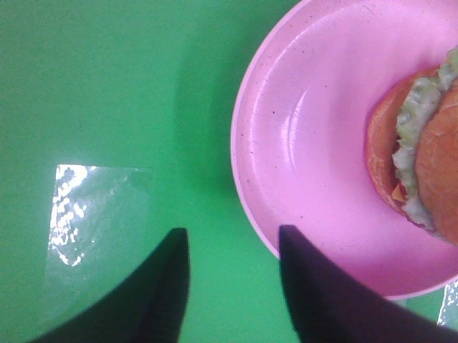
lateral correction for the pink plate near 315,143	right
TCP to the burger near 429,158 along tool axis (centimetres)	7.2
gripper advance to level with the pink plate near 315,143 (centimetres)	11.9
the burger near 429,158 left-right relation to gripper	right
